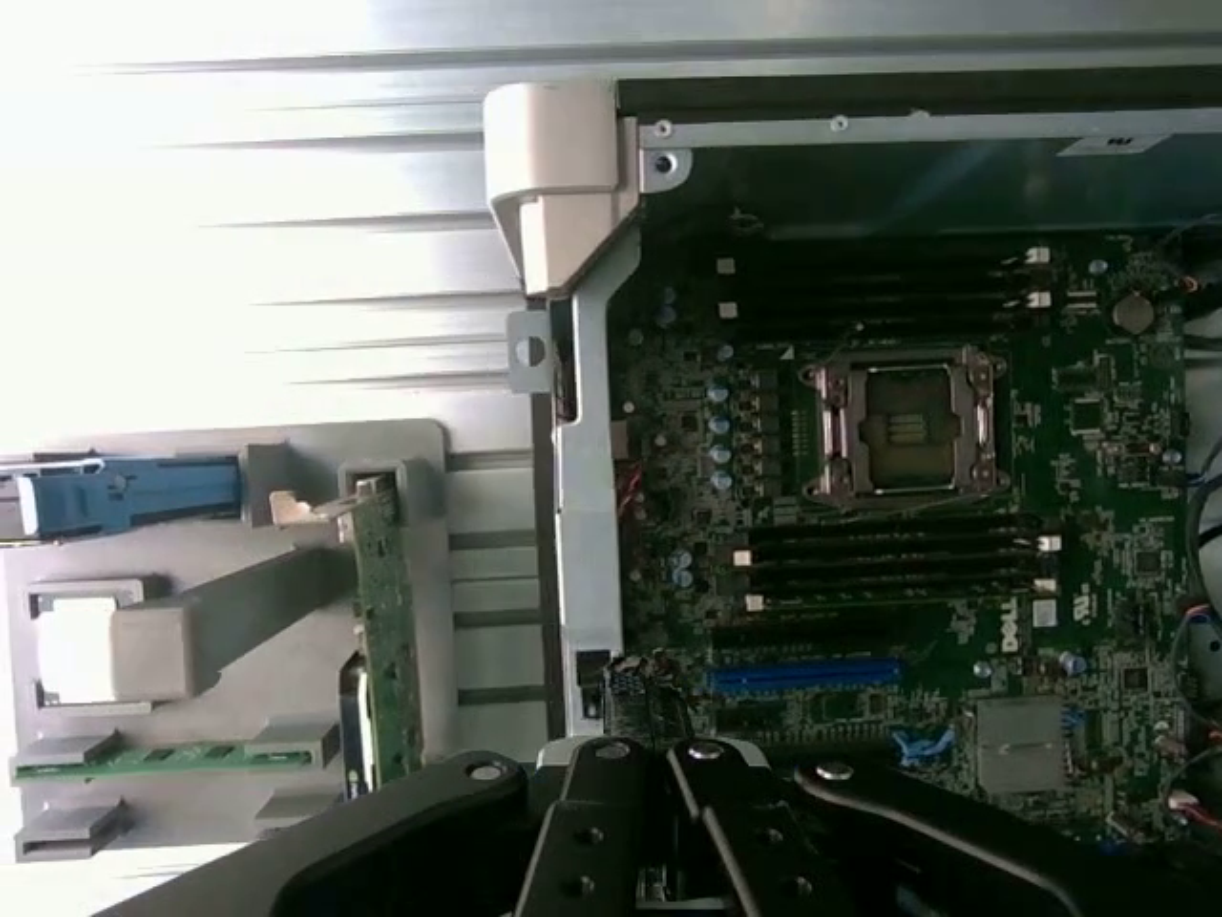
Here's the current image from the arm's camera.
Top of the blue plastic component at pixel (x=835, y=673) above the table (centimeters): 1.9
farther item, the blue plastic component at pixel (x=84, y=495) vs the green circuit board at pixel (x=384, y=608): green circuit board
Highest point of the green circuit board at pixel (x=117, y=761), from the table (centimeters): 2.8
